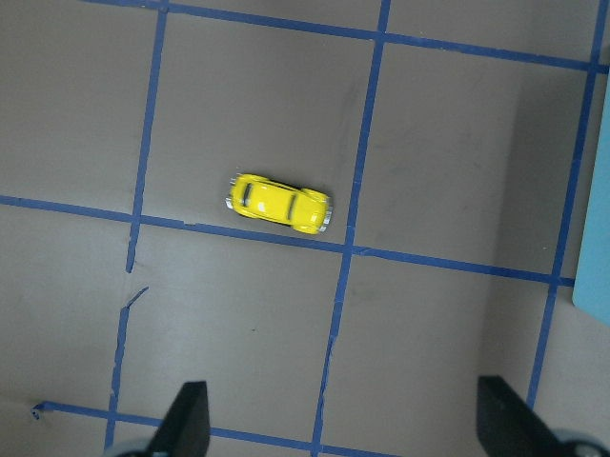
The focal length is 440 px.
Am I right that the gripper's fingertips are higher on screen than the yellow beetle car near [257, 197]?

No.

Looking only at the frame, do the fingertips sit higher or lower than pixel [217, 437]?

Higher.

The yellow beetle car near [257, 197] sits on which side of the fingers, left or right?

Left.

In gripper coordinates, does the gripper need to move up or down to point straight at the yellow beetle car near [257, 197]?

Up.

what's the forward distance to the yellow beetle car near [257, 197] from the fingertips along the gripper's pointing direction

324 millimeters.

